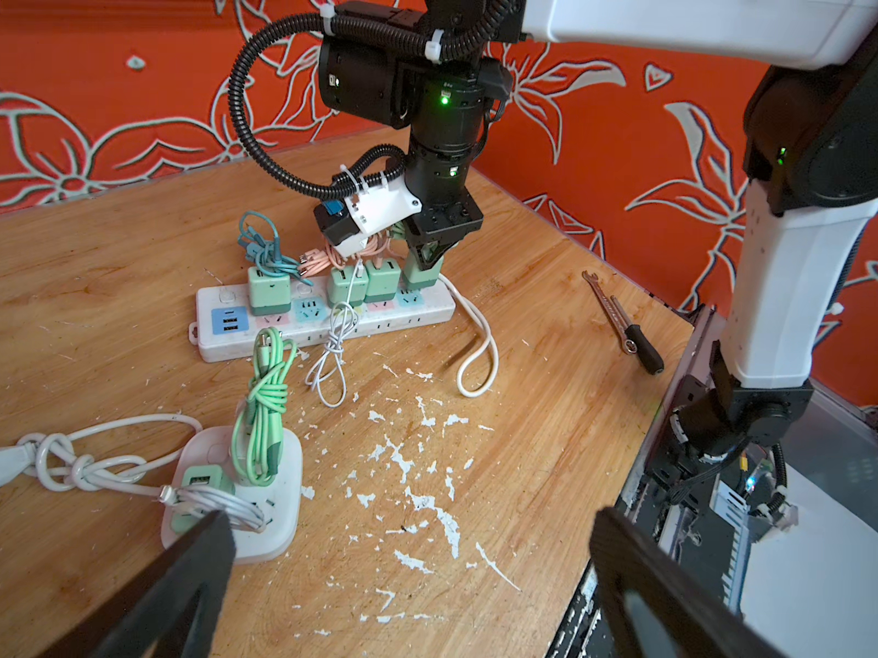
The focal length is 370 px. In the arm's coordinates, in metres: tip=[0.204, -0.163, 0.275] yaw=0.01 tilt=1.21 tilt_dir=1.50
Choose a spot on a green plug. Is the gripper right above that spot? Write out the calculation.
Green plug: pixel (418, 277)
Spot straight below the gripper: (337, 627)
Error right in the picture: about 0.055 m
Error up in the picture: about 0.316 m
Picture right, in the arm's axes = (cos(yaw), sin(yaw)) = (cos(0.01), sin(0.01)) = (1.000, 0.010)
Picture up, in the arm's axes = (-sin(yaw), cos(yaw)) = (-0.010, 1.000)
Move = error right * picture right + error up * picture up = 0.055 * (1.000, 0.010) + 0.316 * (-0.010, 1.000) = (0.052, 0.317) m
New position = tip + move = (0.204, -0.163) + (0.052, 0.317) = (0.256, 0.154) m
Length of the move = sqrt(0.052^2 + 0.317^2) = 0.321 m
Lined up (within 0.02 m)? 0.321 >= 0.02, so no
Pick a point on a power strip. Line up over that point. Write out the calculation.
Power strip: pixel (213, 341)
Spot straight below the gripper: (337, 627)
Error right in the picture: about -0.155 m
Error up in the picture: about 0.213 m
Picture right, in the arm's axes = (cos(yaw), sin(yaw)) = (cos(0.01), sin(0.01)) = (1.000, 0.010)
Picture up, in the arm's axes = (-sin(yaw), cos(yaw)) = (-0.010, 1.000)
Move = error right * picture right + error up * picture up = -0.155 * (1.000, 0.010) + 0.213 * (-0.010, 1.000) = (-0.157, 0.211) m
New position = tip + move = (0.204, -0.163) + (-0.157, 0.211) = (0.047, 0.048) m
Length of the move = sqrt((-0.157)^2 + 0.211^2) = 0.263 m
Lined up to begin with (within 0.02 m)? 0.263 >= 0.02, so no
